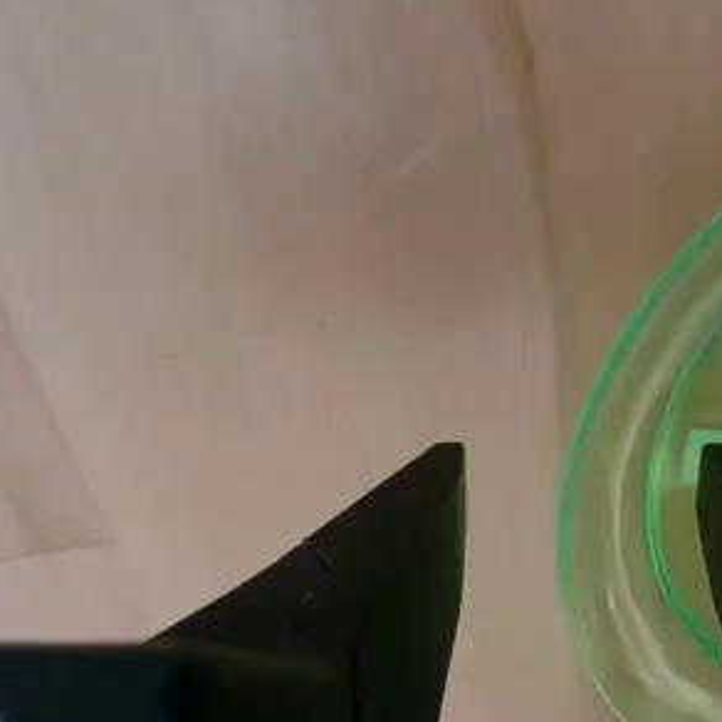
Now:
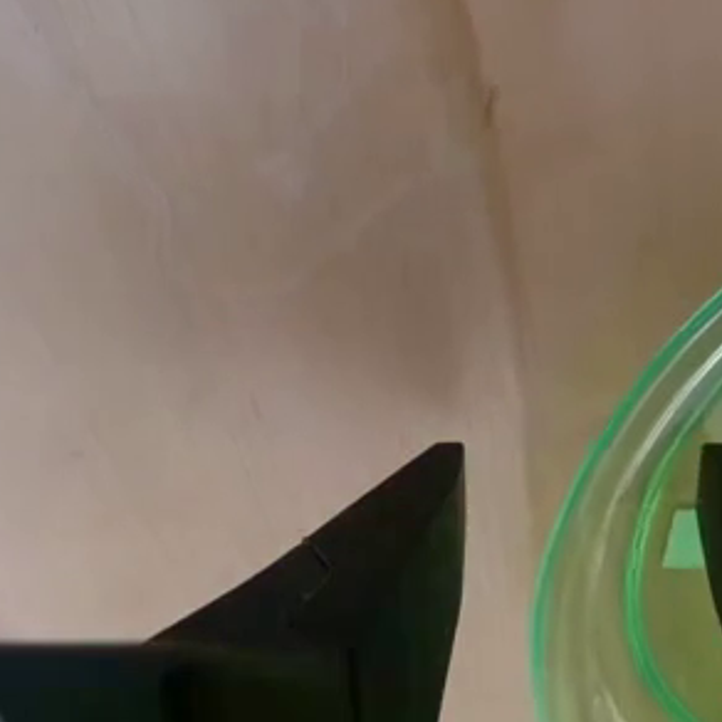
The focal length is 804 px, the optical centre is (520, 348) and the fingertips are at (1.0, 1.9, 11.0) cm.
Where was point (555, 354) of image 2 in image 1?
[579, 278]
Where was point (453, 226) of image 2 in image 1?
[497, 159]
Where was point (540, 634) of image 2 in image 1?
[564, 549]
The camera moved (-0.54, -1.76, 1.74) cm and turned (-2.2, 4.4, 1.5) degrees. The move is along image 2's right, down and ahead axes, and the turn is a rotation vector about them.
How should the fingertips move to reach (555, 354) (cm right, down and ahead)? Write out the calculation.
Same point in image 1: (579, 278)
Lens distortion: small
With the camera's turn undone = (579, 278) rotated by (2.2, -4.4, -1.5) degrees = (515, 246)
Parallax in y = 246 - 354 = -108 px
Pixels from centre = 246 - 348 = -102 px
Depth = (focal length * move down - pixels from centre * move ahead) / parallax = (804 * (-1.76) - (-102) * 1.74) / (-108) = (-1415.04 - (-177.48)) / (-108) = -1237.56 / (-108) = 11.5 cm
Right of the camera = (x - centre x) * depth / focal length = (555 - 520) * 11.5 / 804 = 0.5 cm
Down from the camera = (y - centre y) * depth / focal length = (354 - 348) * 11.5 / 804 = 0.1 cm
From the fingertips = (right, down, depth) - fingertips = (0.5, 0.1, 11.5) - (1.0, 1.9, 11.0) = (-0.5, -1.8, 0.5) cm
Between the fingers? maybe
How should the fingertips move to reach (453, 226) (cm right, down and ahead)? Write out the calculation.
Same point in image 1: (497, 159)
Lens distortion: small
With the camera's turn undone = (497, 159) rotated by (2.2, -4.4, -1.5) degrees = (429, 126)
Parallax in y = 126 - 226 = -100 px
Pixels from centre = 126 - 348 = -222 px
Depth = (focal length * move down - pixels from centre * move ahead) / parallax = (804 * (-1.76) - (-222) * 1.74) / (-100) = (-1415.04 - (-386.28)) / (-100) = -1028.76 / (-100) = 10.3 cm
Right of the camera = (x - centre x) * depth / focal length = (453 - 520) * 10.3 / 804 = -0.9 cm
Down from the camera = (y - centre y) * depth / focal length = (226 - 348) * 10.3 / 804 = -1.6 cm
From the fingertips = (right, down, depth) - fingertips = (-0.9, -1.6, 10.3) - (1.0, 1.9, 11.0) = (-1.9, -3.5, -0.7) cm
Between the fingers? no
